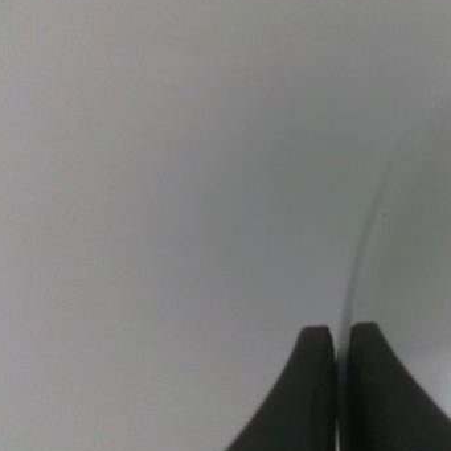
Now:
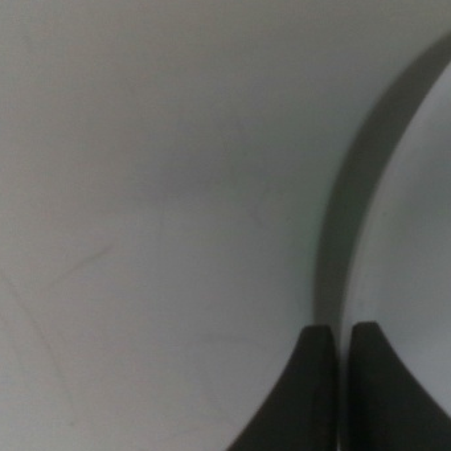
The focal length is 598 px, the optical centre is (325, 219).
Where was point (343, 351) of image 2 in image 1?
on the gripper
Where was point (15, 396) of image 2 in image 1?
out of view
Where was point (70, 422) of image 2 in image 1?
out of view
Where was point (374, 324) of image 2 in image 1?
on the gripper
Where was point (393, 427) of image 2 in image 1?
on the gripper
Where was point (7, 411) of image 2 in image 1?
out of view
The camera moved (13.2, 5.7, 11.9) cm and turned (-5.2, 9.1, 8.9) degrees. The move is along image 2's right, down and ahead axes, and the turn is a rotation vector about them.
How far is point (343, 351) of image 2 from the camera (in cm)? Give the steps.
Match in image 1: it moves with the camera, so can't triangulate
Depth ≈ 14.8 cm
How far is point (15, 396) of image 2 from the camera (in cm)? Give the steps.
Match in image 1: out of view, so can't triangulate
Depth ≈ 15.3 cm
